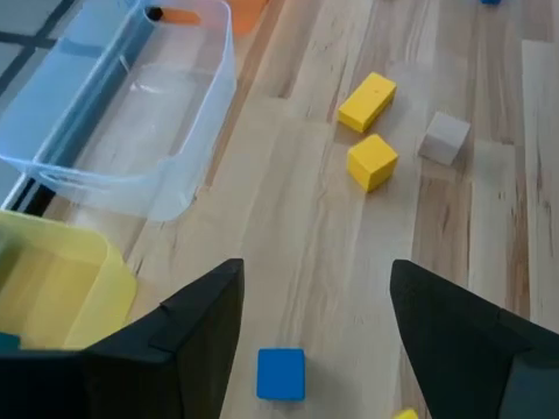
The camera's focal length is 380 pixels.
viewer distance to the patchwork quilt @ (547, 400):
patchwork quilt not visible
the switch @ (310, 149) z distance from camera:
not in the image
